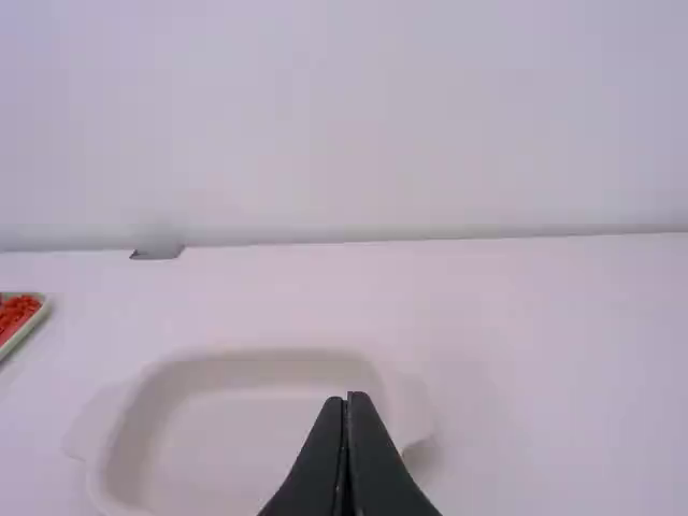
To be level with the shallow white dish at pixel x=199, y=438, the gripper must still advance 15 centimeters.
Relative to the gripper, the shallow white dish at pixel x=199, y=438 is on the left.
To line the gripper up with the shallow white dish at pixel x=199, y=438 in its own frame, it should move 11 centimeters to the left and 18 centimeters down.
